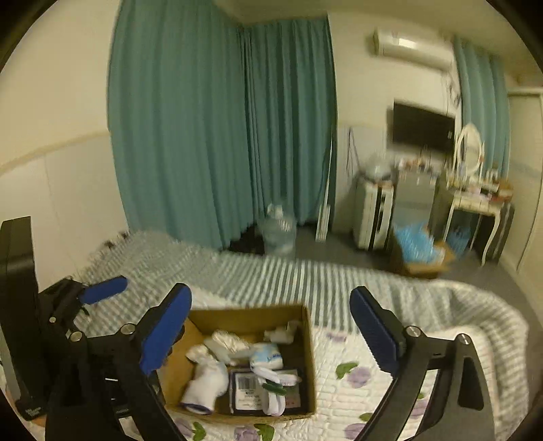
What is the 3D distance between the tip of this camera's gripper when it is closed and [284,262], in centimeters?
47.7

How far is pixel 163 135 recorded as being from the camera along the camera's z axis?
1.004 m

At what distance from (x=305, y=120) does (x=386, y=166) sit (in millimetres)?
912

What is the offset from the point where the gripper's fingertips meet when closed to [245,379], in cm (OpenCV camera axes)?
(-4.1, 20.6, 14.0)

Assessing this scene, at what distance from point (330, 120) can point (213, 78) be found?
118.9 centimetres

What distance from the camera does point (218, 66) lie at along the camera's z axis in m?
1.320

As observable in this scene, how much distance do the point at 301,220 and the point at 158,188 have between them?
162.0cm

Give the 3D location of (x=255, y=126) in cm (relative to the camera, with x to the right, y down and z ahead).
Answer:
(-16.7, -105.6, 199.6)

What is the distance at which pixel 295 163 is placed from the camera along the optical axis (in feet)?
6.925

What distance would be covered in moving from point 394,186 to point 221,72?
1753 millimetres

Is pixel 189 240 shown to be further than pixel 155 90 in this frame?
Yes

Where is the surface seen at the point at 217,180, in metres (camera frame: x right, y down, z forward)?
(-0.436, -0.378, 1.624)

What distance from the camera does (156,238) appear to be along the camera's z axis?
2.462ft

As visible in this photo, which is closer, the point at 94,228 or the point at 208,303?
the point at 208,303

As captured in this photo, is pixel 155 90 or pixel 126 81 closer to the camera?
pixel 126 81

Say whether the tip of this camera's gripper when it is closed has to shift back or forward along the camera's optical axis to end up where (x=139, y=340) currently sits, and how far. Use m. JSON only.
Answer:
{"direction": "back", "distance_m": 0.065}

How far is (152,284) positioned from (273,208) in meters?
1.293

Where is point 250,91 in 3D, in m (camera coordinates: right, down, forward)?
(-0.211, -1.408, 1.830)

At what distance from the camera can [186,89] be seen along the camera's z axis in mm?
1070

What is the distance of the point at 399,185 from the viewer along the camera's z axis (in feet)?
4.849

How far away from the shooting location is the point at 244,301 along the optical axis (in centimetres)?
46.8

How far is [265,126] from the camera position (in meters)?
2.007

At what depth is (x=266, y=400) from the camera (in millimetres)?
233

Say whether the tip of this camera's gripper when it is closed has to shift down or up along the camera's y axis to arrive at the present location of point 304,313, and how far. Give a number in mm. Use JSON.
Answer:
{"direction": "down", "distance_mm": 105}

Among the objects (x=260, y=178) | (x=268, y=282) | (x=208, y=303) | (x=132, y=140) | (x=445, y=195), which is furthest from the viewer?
(x=260, y=178)

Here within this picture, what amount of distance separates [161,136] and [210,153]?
53.8 centimetres

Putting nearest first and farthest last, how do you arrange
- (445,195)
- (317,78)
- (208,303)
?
1. (208,303)
2. (445,195)
3. (317,78)
